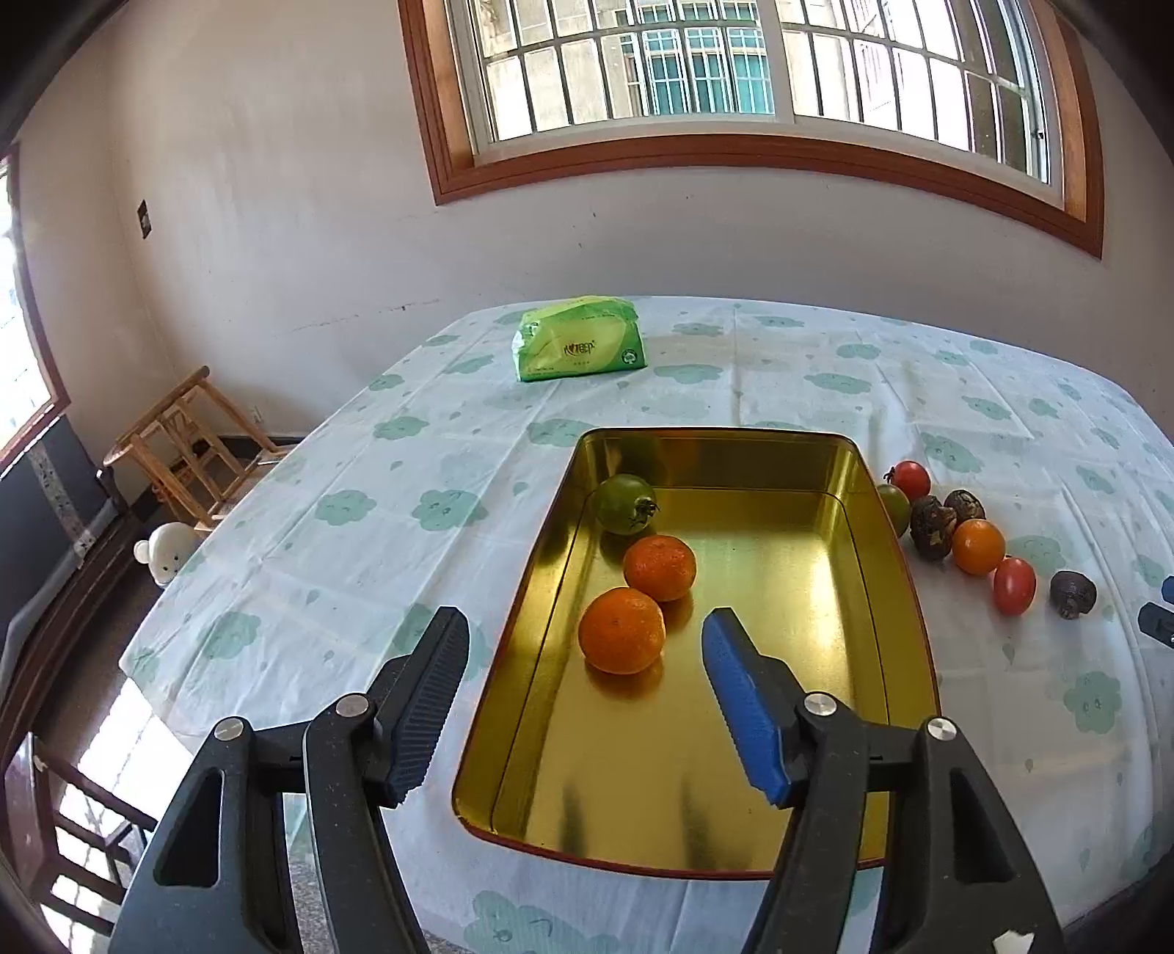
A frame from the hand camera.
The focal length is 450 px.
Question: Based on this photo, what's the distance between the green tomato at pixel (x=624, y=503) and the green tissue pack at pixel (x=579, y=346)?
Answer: That's roughly 24.3 centimetres.

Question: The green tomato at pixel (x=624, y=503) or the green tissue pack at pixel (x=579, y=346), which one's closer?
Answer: The green tomato sits closer.

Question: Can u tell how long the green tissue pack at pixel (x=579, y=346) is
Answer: Looks like 13.3 centimetres.

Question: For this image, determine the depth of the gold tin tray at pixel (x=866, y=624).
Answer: Roughly 19.9 centimetres.

